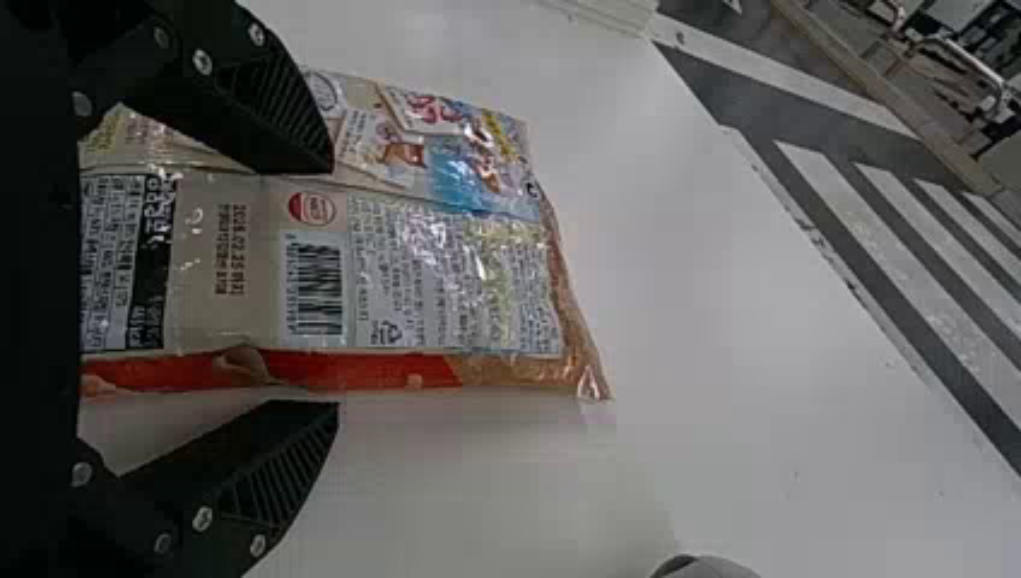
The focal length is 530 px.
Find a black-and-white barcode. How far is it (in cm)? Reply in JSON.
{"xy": [314, 287], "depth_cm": 16.9}
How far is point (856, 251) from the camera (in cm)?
262.8
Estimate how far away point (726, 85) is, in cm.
341.5
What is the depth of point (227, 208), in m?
0.167
